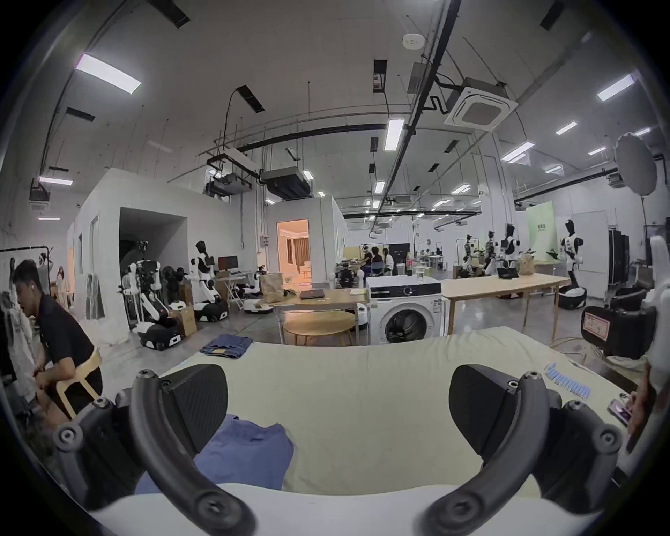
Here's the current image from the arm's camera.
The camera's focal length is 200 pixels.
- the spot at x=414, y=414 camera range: 50cm
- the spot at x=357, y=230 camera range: 829cm
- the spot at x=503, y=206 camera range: 469cm
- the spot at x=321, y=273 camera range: 652cm
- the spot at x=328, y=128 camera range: 343cm
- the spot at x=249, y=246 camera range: 593cm
